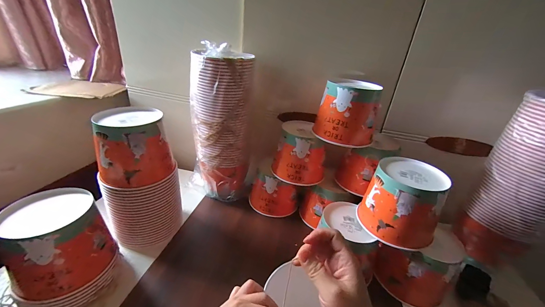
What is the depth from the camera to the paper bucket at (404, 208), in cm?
48.5
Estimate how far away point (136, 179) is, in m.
0.482
